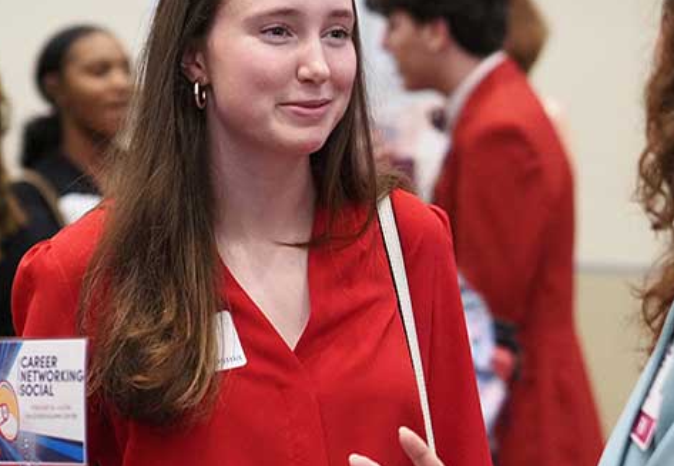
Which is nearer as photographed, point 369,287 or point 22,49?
point 369,287

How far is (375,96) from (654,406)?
4.46ft

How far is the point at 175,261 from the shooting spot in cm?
230

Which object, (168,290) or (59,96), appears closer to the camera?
(168,290)

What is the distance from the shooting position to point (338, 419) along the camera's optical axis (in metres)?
2.27

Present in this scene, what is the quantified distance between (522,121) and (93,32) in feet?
4.74

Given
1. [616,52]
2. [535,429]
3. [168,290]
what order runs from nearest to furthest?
[168,290] < [535,429] < [616,52]

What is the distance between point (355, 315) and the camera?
2348mm

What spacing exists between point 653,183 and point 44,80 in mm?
3912

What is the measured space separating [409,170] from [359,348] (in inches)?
128

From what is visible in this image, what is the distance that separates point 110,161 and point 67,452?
76 cm

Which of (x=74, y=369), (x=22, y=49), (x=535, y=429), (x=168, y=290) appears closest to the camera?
(x=74, y=369)

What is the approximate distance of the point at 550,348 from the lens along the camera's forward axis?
4522mm

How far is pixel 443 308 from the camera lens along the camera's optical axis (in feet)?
7.93

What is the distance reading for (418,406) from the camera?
90.8 inches

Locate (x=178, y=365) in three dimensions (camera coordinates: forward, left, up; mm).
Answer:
(2203, 180, -151)

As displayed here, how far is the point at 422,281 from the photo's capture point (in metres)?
2.41

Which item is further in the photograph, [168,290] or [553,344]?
[553,344]

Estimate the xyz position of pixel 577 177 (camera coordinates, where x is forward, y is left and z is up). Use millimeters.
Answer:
(6475, -812, 188)

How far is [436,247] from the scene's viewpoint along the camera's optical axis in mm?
2444

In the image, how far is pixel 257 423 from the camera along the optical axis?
2.24 meters

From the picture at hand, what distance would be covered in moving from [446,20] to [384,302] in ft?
7.84

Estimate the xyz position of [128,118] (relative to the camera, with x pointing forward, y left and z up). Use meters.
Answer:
(2.50, 0.27, 0.15)
